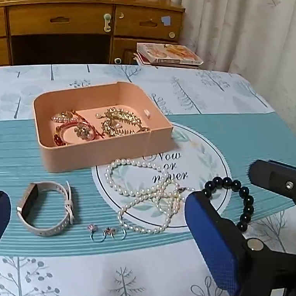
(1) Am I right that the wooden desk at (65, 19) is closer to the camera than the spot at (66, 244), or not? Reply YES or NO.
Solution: NO
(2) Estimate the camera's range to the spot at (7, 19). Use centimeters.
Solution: 82.1 centimeters
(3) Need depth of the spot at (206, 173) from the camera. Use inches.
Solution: 13.3 inches
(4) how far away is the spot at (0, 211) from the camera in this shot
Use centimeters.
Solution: 8.9 centimeters
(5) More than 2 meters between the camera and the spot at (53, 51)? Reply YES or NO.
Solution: NO
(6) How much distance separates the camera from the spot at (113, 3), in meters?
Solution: 0.911 meters
